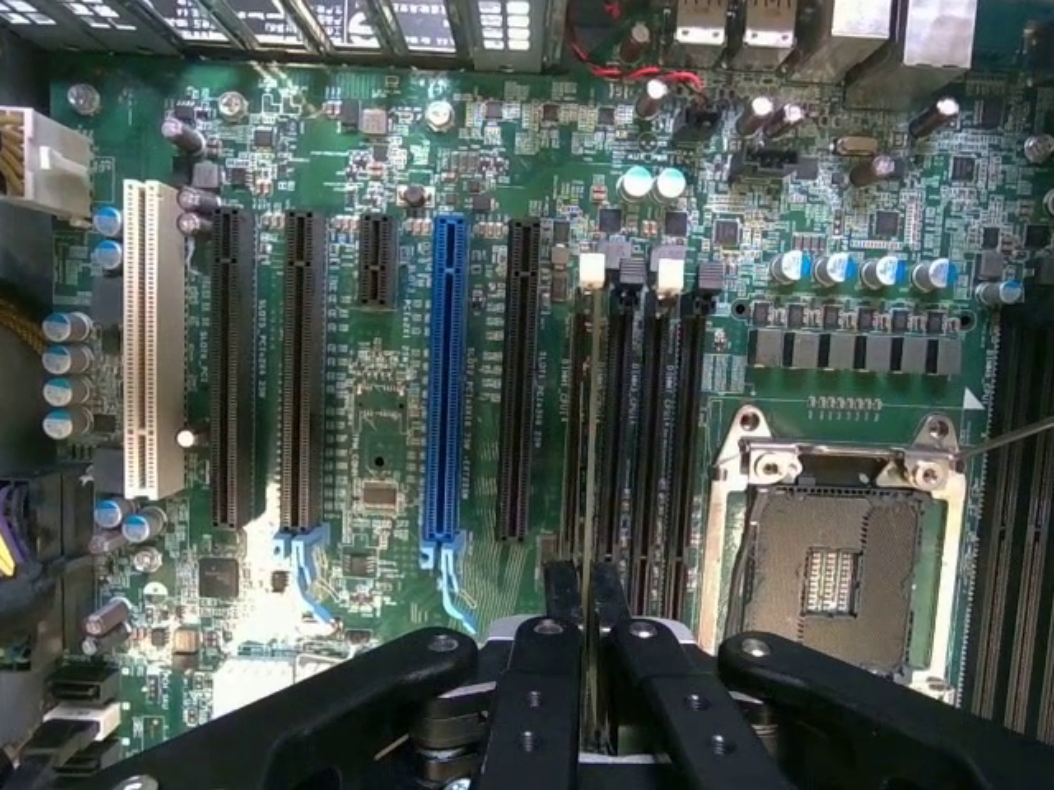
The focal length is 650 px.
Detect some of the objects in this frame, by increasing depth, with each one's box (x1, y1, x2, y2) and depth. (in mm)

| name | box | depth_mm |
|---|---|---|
| white power connector | [0, 105, 92, 222] | 160 |
| green computer motherboard | [53, 58, 1051, 752] | 177 |

